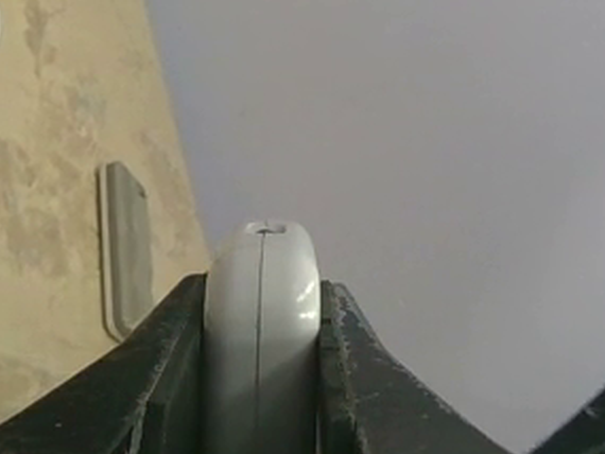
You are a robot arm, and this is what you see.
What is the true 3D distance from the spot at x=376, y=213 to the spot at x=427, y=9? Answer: 21.7 cm
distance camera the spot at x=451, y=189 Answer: 82.7 cm
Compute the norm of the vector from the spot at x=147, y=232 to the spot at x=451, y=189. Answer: 35.0 cm
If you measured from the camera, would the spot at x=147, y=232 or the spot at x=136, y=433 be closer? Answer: the spot at x=136, y=433
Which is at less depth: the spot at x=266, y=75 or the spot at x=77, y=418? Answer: the spot at x=77, y=418
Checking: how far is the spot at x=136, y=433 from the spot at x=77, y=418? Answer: 0.8 cm
